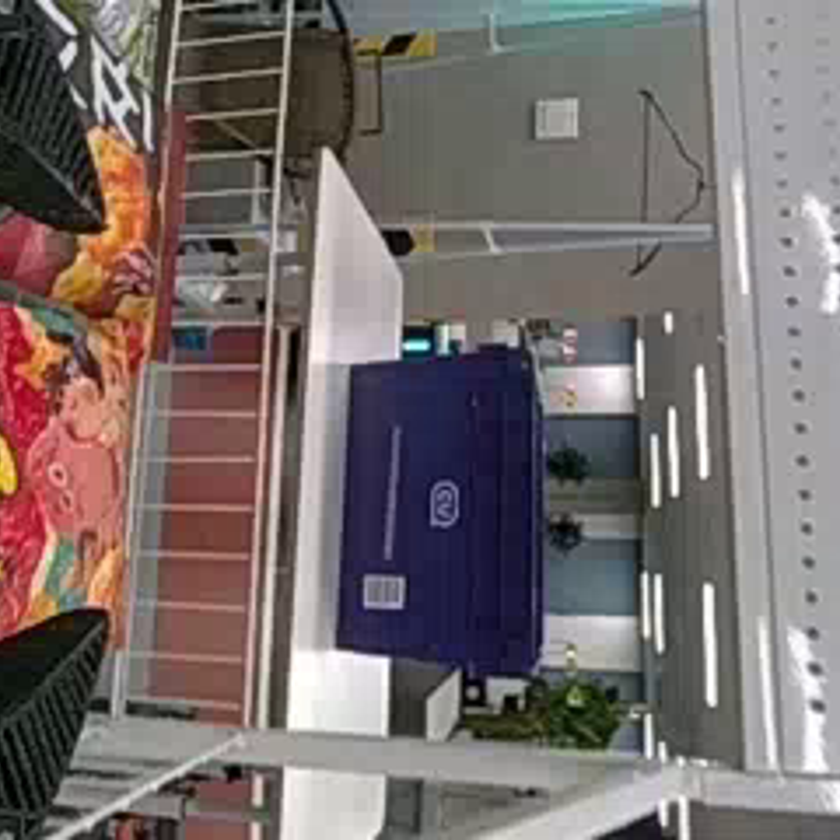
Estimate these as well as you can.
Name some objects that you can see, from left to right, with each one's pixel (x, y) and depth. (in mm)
- white table: [358, 285]; 1433 mm
- blue storage box: [442, 495]; 1251 mm
- green potted plant: [565, 533]; 10235 mm
- green potted plant: [568, 463]; 10335 mm

